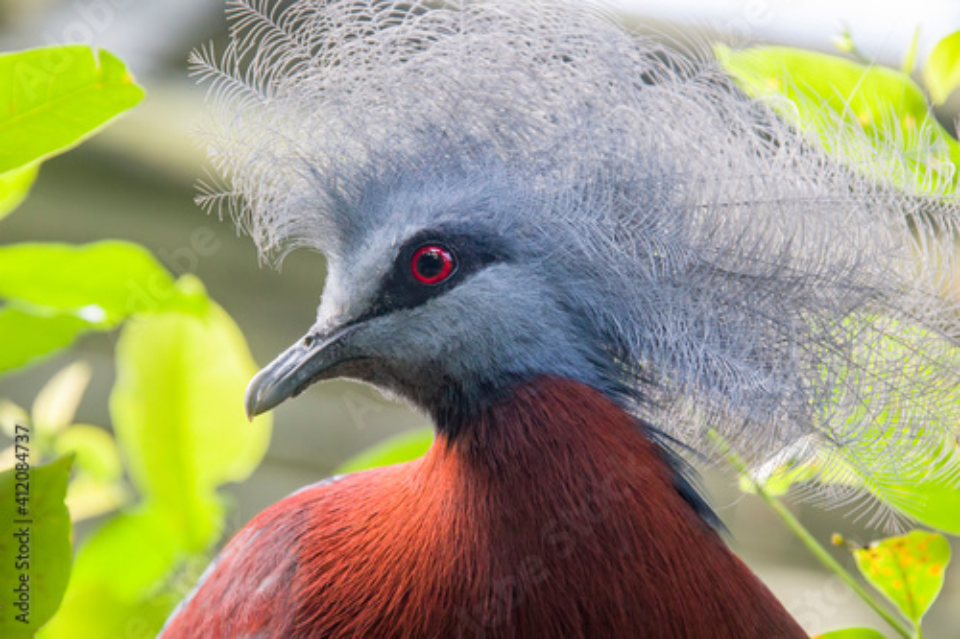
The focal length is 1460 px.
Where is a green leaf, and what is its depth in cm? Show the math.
Position in the image: (187, 413)
Edge pixels: (179, 283), (196, 549)
Apparent span = √((196 - 179)² + (549 - 283)²) = 267 px
Actual span ≈ 9.0 cm
Depth = focal length × actual span / apparent span = 1460 × 9.0 / 267 = 49.2 cm
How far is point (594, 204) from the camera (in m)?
0.45
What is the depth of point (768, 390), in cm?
44.7
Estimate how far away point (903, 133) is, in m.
0.47
